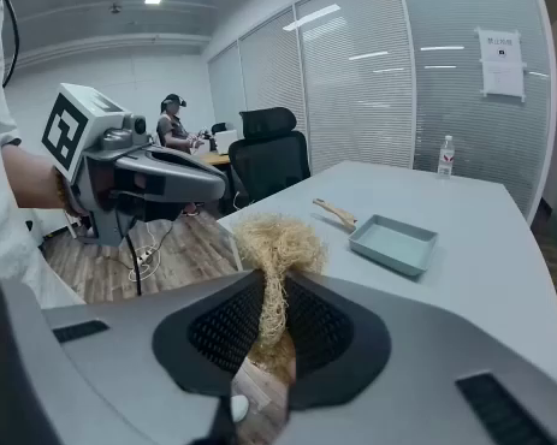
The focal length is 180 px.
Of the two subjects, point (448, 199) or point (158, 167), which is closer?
point (158, 167)

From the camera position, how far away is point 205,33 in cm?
188.0

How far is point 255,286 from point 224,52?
3.137m

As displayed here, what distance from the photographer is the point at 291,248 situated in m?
0.114

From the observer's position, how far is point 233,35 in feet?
5.301

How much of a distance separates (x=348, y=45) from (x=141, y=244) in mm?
2692

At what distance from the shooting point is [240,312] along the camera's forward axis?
0.293 feet

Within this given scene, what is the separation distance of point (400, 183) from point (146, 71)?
361.6cm

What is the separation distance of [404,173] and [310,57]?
4.585ft

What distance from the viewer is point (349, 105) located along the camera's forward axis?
4.154 feet

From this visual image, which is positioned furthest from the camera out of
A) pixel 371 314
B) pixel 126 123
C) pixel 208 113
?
pixel 208 113

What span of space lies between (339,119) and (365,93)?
0.319 meters

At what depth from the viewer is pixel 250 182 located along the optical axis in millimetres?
809

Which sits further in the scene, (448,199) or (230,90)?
(230,90)

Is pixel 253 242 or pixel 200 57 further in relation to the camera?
pixel 200 57

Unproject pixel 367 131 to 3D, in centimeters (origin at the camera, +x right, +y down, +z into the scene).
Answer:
(74.0, -72.2, 128.1)

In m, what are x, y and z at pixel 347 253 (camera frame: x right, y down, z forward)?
(0.160, 0.075, 0.418)

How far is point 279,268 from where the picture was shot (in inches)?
4.47

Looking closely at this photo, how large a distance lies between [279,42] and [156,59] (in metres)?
2.198

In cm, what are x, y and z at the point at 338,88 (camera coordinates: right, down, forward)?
(52.4, -112.4, 124.5)

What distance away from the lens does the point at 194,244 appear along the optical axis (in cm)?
167.9

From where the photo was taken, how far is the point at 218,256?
1532 mm

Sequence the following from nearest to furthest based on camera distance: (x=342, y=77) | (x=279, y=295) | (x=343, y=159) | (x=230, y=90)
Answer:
(x=279, y=295) → (x=342, y=77) → (x=343, y=159) → (x=230, y=90)
